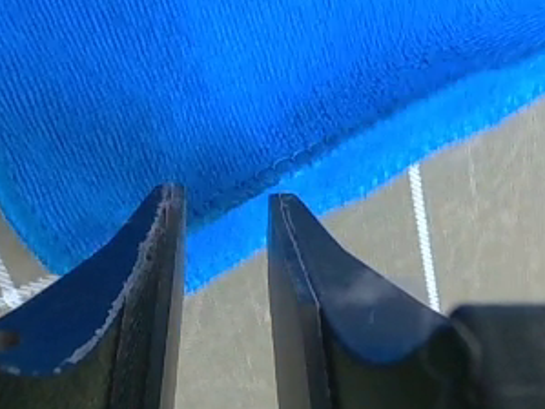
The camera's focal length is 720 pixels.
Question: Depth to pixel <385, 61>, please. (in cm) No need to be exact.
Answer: 17 cm

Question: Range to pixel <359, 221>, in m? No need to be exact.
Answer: 0.19 m

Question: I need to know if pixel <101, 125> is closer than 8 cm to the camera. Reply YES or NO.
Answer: NO

